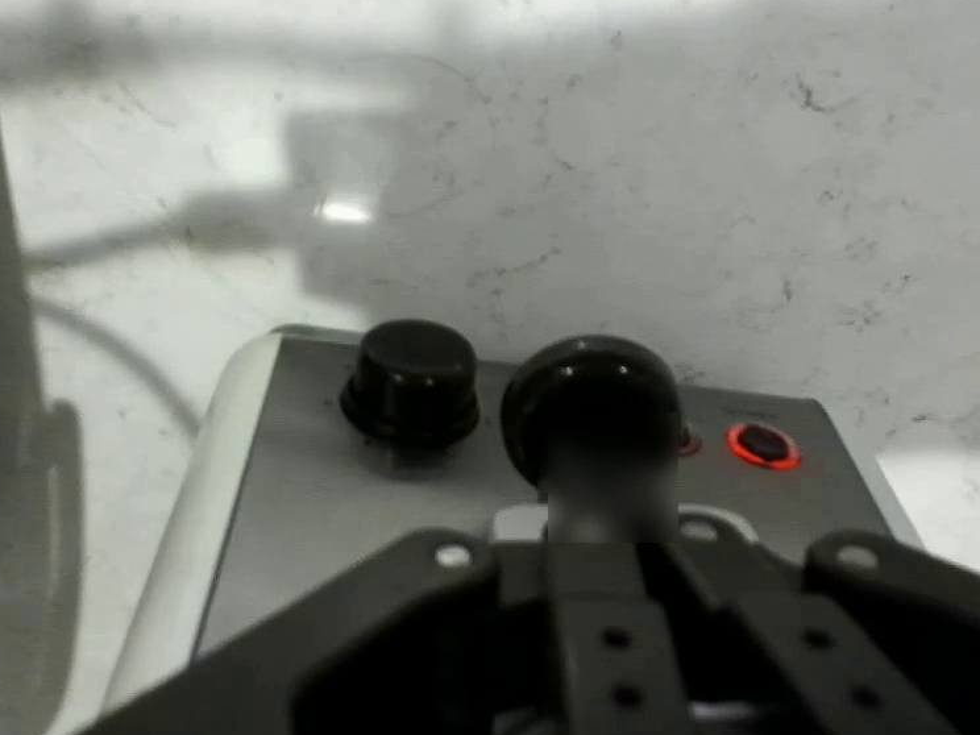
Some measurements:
Question: Any idea how wide the black dial is?
a: 3.6 inches
b: 2.4 inches
c: 1.1 inches
d: 1.6 inches
Answer: c: 1.1 inches

Question: what depth is the black dial at
a: 3.7 inches
b: 7.5 inches
Answer: b: 7.5 inches

Question: What's the camera's distance to the red-lit button?
a: 4.4 inches
b: 8.3 inches
Answer: b: 8.3 inches

